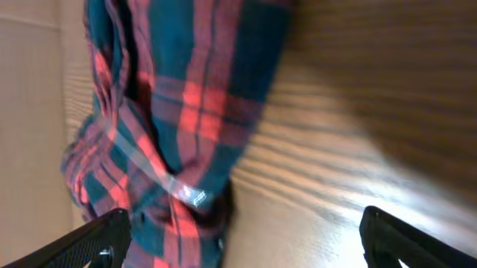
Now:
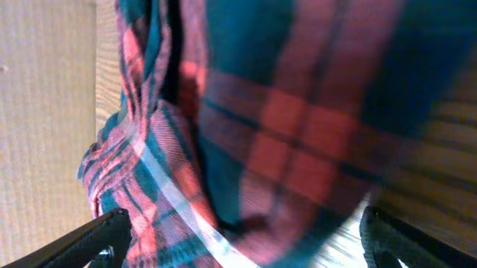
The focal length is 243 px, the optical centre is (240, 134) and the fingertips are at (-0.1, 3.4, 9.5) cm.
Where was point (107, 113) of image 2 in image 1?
[78, 121]
